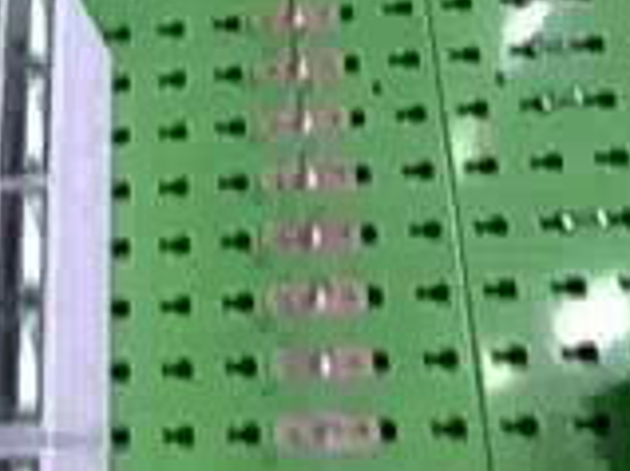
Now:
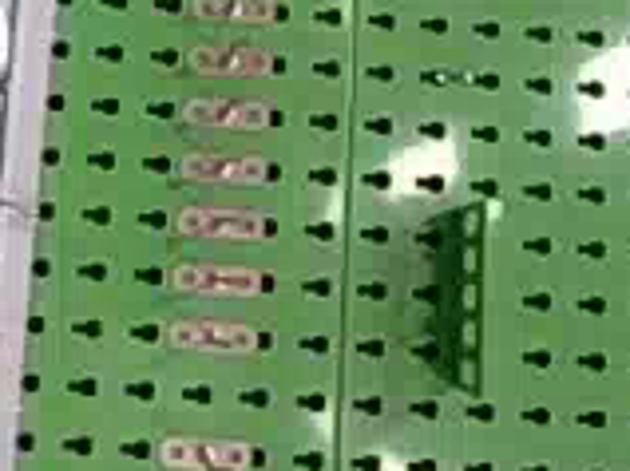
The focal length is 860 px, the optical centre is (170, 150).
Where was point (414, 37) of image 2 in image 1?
[525, 179]
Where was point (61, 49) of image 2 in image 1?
[122, 247]
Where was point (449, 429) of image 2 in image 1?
out of view
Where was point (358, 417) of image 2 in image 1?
out of view
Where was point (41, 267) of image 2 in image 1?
out of view
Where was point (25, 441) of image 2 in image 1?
out of view
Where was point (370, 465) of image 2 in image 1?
out of view
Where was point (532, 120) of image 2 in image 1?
out of view
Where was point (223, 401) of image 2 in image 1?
out of view
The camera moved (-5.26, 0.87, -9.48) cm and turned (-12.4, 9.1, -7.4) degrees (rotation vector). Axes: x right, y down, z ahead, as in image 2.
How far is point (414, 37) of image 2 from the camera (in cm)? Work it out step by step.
Match in image 1: (525, 179)
Lens distortion: small
Corrected for the turn = (525, 179) rotated by (12.4, -9.1, 7.4) degrees = (382, 30)
Shift in x = 382 - 414 = -32 px
Pixels from centre = 382 - 170 = 212 px
Depth = (focal length · move right - pixels from centre · move ahead) / shift = (860 · (-5.26) - 212 · (-9.48)) / (-32) = (-4523.6 - (-2009.76)) / (-32) = -2513.84 / (-32) = 78.6 cm
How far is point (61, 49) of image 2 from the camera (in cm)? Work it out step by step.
Match in image 1: (122, 247)
Lens distortion: small
Corrected for the turn = (122, 247) rotated by (12.4, -9.1, 7.4) degrees = (-18, 44)
Shift in x = -18 - 61 = -79 px
Pixels from centre = -18 - 170 = -188 px
Depth = (focal length · move right - pixels from centre · move ahead) / shift = (860 · (-5.26) - (-188) · (-9.48)) / (-79) = (-4523.6 - 1782.24) / (-79) = -6305.84 / (-79) = 79.8 cm
